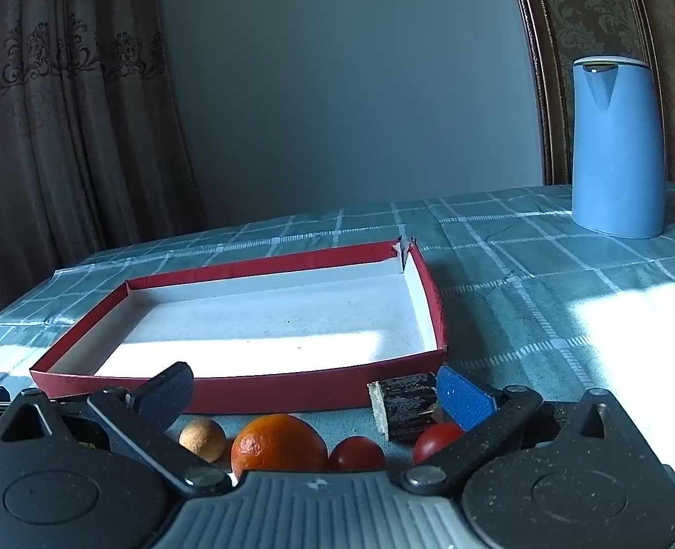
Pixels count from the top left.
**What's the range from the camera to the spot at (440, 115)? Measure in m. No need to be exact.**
From where the picture was taken, the spot at (440, 115) is about 1.02 m away.

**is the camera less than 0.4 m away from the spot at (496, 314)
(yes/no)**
yes

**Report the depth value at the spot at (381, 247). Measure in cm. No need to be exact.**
The spot at (381, 247) is at a depth of 38 cm.

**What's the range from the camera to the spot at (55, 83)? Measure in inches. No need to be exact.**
The camera sees the spot at (55, 83) at a depth of 29 in.

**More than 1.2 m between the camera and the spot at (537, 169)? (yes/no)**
no

